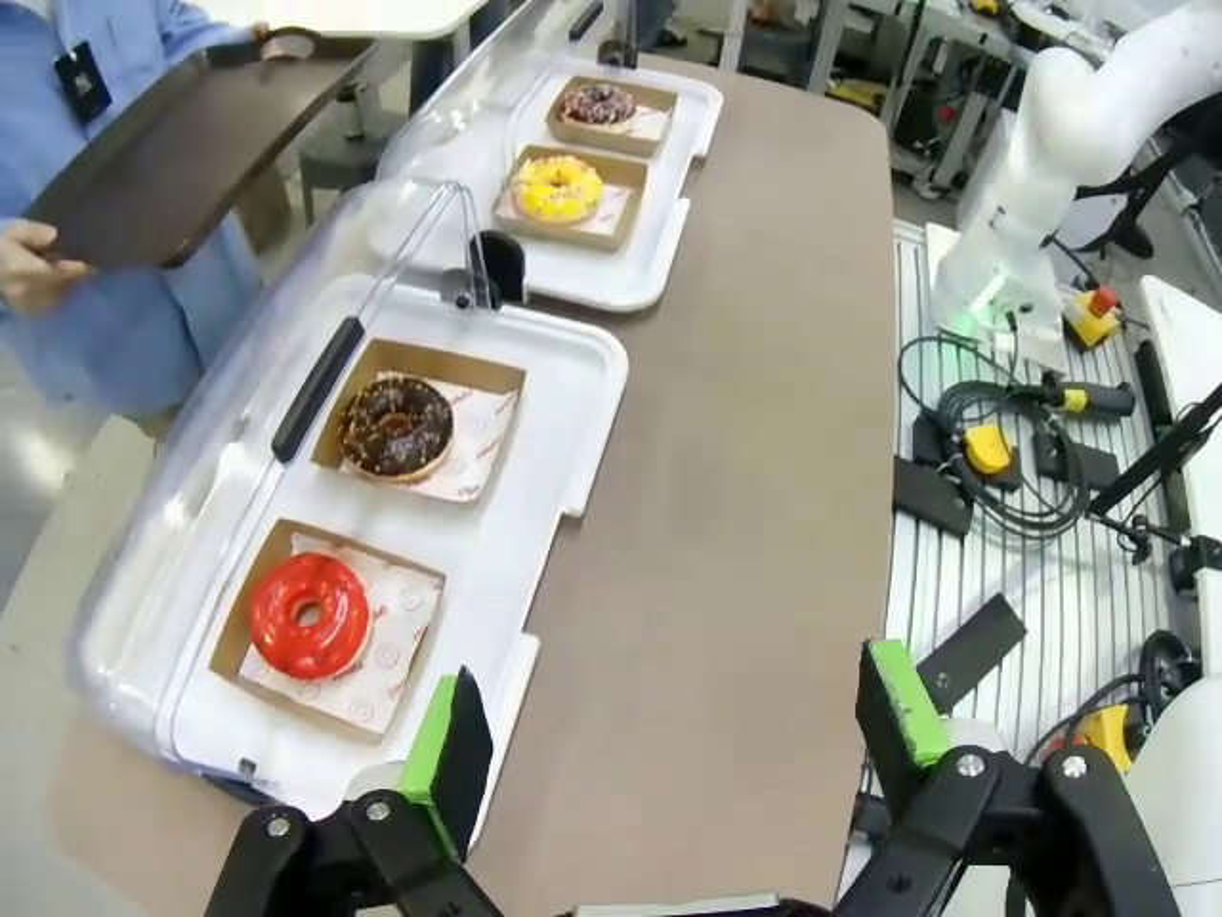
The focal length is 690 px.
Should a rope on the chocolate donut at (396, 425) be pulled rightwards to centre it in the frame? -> yes
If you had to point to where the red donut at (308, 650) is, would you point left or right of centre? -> left
